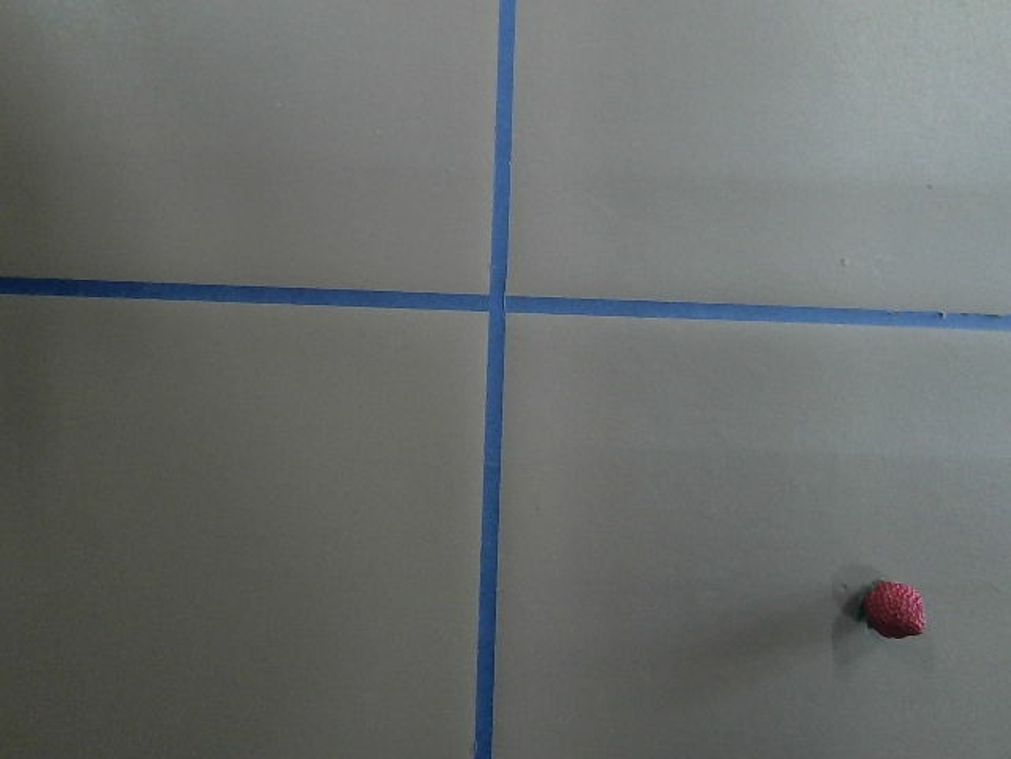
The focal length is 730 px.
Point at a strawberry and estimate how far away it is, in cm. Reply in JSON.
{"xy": [893, 604], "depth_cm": 40.1}
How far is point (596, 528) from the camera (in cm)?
42.5
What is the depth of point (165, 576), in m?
0.417
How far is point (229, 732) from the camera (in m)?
0.412
